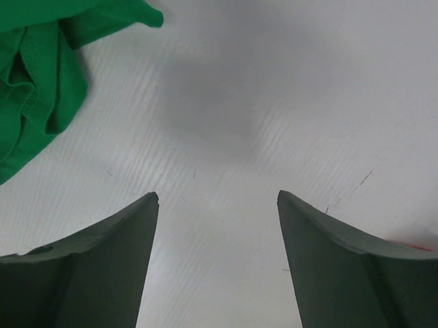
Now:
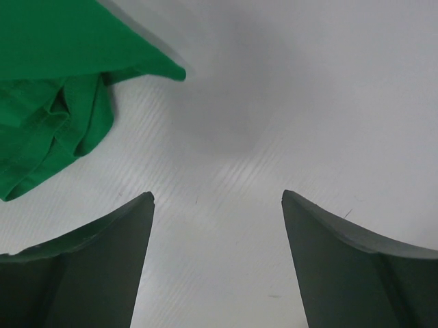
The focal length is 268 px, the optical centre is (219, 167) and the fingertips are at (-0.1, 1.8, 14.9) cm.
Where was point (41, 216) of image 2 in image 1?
[29, 204]
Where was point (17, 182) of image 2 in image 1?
out of view
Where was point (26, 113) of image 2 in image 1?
out of view
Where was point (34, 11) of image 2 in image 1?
out of view
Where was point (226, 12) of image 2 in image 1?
out of view
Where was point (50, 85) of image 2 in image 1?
[4, 49]
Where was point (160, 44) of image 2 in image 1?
out of view
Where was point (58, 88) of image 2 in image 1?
[14, 52]
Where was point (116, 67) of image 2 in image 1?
[74, 10]
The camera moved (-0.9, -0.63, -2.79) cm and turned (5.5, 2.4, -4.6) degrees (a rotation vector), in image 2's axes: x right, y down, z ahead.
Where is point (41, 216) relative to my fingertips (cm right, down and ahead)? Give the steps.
Same point in image 1: (29, 204)
Lens distortion: small
Corrected for the turn = (29, 204) rotated by (-5.5, -2.4, 4.6) degrees = (5, 216)
Shift in x = 5 - 41 = -36 px
Pixels from centre = 5 - 219 = -214 px
Depth = (focal length * move right - pixels from centre * move ahead) / shift = (268 * (-0.9) - (-214) * (-2.79)) / (-36) = (-241.2 - 597.06) / (-36) = -838.26 / (-36) = 23.3 cm
Right of the camera: about -15.7 cm
Down from the camera: about 4.4 cm
From the fingertips = (right, down, depth) - fingertips = (-15.7, 4.4, 23.3) - (-0.1, 1.8, 14.9) = (-15.6, 2.6, 8.4) cm
Is that point where the fingertips would close? no
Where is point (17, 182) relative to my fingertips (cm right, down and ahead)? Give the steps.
Same point in image 1: out of view, so can't triangulate
Depth by eye: about 21.0 cm
Right of the camera: about -16.1 cm
Down from the camera: about 1.2 cm
From the fingertips = (right, down, depth) - fingertips = (-16.1, 1.2, 21.0) - (-0.1, 1.8, 14.9) = (-16.0, -0.6, 6.1) cm
Is that point where the fingertips would close? no
